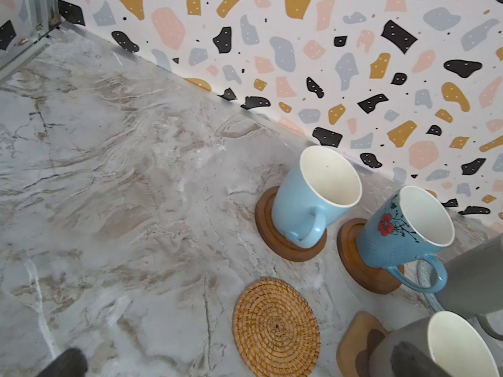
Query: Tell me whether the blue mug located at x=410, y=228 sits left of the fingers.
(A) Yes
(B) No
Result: (B) No
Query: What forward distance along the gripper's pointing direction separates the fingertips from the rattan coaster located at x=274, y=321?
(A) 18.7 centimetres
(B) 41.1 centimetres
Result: (A) 18.7 centimetres
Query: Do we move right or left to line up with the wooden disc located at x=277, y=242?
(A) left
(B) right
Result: (B) right
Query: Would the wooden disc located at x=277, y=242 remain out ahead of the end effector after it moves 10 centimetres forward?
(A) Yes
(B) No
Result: (A) Yes
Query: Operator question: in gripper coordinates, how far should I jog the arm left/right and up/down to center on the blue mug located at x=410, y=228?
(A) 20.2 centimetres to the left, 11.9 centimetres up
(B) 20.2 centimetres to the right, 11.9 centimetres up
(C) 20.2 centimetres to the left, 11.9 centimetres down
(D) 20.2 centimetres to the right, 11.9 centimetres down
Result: (D) 20.2 centimetres to the right, 11.9 centimetres down
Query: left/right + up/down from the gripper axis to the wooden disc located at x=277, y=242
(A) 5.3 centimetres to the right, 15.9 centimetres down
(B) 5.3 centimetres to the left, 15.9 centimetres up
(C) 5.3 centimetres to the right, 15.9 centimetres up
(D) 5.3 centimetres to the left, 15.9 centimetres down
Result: (A) 5.3 centimetres to the right, 15.9 centimetres down
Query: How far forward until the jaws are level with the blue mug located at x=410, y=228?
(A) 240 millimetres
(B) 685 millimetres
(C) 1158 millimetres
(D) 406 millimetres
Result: (A) 240 millimetres
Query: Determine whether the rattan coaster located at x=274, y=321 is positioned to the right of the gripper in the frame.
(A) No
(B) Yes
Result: (B) Yes
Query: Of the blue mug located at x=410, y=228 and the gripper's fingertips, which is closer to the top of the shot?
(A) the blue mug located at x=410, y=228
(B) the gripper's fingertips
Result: (A) the blue mug located at x=410, y=228
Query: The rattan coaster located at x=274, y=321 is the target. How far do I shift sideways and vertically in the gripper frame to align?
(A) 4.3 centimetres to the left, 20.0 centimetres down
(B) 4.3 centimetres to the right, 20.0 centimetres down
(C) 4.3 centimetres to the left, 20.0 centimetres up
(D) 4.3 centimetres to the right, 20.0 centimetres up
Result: (B) 4.3 centimetres to the right, 20.0 centimetres down
